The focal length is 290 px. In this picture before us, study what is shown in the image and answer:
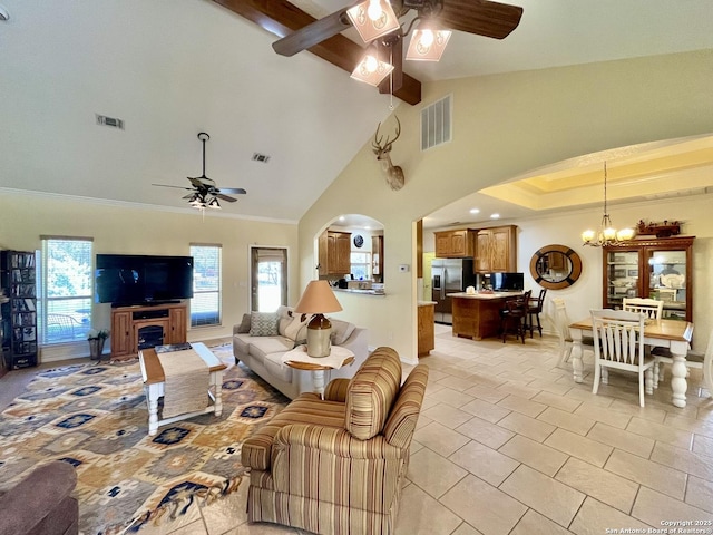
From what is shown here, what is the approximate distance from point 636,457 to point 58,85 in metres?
6.43

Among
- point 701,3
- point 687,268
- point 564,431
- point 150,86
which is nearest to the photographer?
point 701,3

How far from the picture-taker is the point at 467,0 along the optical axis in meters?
1.43

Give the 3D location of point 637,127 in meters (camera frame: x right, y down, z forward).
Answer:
(2.35, -1.17, 2.41)

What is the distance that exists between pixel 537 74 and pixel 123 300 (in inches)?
258

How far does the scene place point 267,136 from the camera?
173 inches

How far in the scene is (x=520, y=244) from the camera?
22.3 feet

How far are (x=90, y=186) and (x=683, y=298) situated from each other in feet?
31.8

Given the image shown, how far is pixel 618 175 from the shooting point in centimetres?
500

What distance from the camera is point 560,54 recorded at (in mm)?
2574

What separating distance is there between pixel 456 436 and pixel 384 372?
1427 millimetres

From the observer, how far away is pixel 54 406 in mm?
3094

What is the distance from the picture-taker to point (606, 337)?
329 cm

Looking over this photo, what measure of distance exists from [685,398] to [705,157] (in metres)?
3.44

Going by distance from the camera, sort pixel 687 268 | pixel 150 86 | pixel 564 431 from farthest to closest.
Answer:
pixel 687 268 → pixel 150 86 → pixel 564 431

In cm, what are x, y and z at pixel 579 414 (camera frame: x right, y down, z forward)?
(225, 148, 291)

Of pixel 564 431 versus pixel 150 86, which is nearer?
pixel 564 431

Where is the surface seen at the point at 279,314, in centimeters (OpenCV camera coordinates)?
(-117, 72, 437)

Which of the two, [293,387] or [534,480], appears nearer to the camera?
[534,480]

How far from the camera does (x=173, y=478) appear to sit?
2.05m

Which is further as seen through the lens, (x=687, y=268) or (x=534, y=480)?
(x=687, y=268)

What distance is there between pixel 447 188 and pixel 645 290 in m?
4.15

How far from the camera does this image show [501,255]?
6.93 meters
